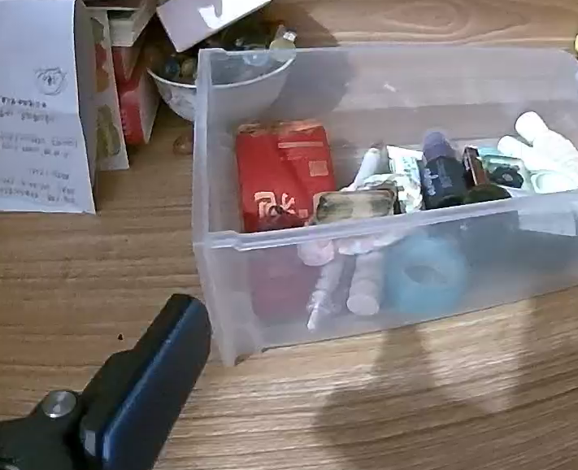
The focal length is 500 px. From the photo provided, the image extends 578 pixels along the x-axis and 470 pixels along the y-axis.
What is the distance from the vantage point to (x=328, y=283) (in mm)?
193

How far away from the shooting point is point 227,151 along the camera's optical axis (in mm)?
303

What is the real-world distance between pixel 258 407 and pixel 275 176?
0.432 ft

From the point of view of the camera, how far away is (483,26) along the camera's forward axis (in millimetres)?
396

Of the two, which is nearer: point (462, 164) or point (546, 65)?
point (462, 164)

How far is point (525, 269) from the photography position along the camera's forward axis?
0.218 m

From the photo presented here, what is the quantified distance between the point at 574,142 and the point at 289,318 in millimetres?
249

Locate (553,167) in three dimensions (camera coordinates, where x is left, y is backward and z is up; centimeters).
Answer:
(-17.7, -30.2, 4.3)

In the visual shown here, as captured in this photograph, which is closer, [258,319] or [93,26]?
[258,319]

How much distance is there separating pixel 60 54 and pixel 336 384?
0.208 m

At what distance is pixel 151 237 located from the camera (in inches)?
11.13

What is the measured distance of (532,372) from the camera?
20.8 centimetres

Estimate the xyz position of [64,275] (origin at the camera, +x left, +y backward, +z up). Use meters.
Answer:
(0.126, -0.260, -0.026)

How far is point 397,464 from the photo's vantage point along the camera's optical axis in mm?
183

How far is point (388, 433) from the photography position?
0.638ft

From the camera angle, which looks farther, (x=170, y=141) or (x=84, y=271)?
(x=170, y=141)

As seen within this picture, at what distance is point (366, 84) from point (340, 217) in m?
0.111

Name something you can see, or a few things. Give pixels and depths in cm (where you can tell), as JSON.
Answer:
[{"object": "red packet", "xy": [284, 174], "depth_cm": 28.3}, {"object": "clear bin", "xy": [450, 206]}, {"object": "blue ring", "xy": [426, 276]}]
